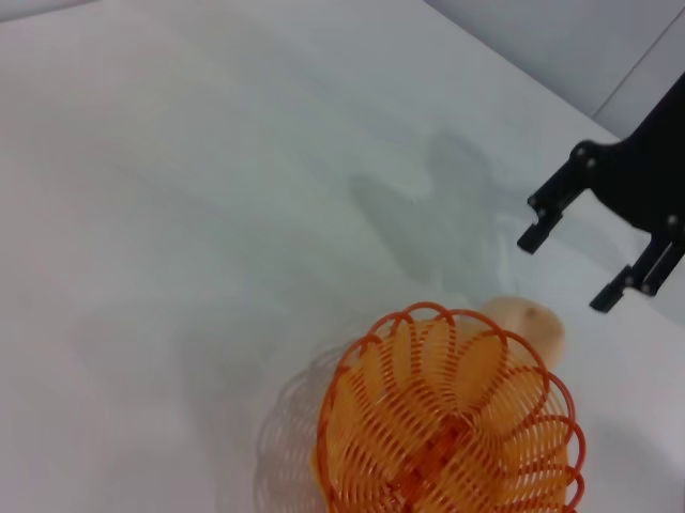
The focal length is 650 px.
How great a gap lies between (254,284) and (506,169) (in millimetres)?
324

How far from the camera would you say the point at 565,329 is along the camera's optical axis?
0.485 m

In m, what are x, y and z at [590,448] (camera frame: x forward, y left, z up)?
(0.413, -0.160, -0.119)

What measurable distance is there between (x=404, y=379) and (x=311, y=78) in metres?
0.322

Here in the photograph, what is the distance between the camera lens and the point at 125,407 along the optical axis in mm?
302

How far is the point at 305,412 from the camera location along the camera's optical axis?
342mm

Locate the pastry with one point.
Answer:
(529, 325)

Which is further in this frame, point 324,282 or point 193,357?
point 324,282

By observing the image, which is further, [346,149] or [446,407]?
[346,149]

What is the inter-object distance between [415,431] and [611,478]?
15.1 centimetres

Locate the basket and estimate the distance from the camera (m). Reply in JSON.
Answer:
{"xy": [450, 428], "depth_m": 0.348}

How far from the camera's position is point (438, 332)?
1.199ft

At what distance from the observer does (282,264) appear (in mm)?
406

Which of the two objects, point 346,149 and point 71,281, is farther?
point 346,149

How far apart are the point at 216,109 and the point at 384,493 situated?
306 millimetres

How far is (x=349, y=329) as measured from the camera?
0.394 meters

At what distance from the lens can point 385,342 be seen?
337mm

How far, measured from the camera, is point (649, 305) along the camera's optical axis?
558mm

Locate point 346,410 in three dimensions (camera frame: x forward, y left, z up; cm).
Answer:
(31.6, -0.5, -7.4)
